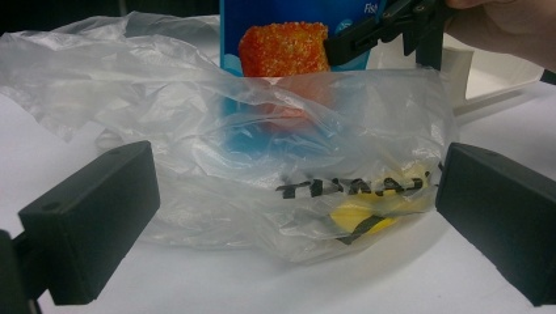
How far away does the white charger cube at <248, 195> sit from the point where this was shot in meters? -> Not in view.
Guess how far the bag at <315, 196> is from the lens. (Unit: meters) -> 0.155 m.
